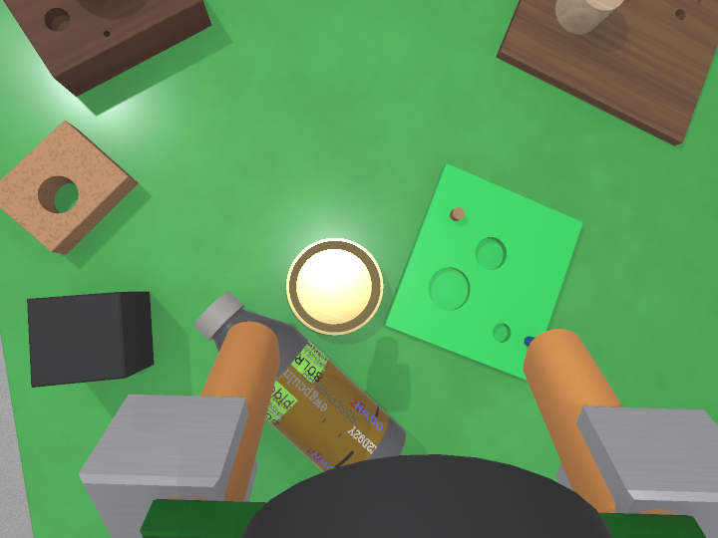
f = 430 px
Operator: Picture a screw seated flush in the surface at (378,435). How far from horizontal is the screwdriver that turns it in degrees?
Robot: roughly 55°
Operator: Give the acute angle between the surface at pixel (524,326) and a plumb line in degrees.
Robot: roughly 90°
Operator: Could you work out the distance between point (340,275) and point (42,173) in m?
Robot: roughly 0.20 m
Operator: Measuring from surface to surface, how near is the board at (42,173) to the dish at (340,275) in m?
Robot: roughly 0.12 m
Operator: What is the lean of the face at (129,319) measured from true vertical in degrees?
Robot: roughly 0°
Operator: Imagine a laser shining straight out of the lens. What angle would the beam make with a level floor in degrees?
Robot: roughly 82°
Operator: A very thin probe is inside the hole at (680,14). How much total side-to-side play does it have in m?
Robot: roughly 0.01 m
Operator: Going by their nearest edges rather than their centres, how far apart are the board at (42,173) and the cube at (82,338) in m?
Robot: roughly 0.03 m
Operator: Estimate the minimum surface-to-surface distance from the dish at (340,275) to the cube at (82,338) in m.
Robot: roughly 0.09 m
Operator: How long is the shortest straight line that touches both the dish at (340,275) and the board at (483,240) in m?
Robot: roughly 0.01 m
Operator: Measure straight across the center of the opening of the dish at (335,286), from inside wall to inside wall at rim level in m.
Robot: roughly 0.06 m
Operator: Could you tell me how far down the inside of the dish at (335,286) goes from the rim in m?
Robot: roughly 0.01 m
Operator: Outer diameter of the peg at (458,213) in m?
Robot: roughly 0.01 m
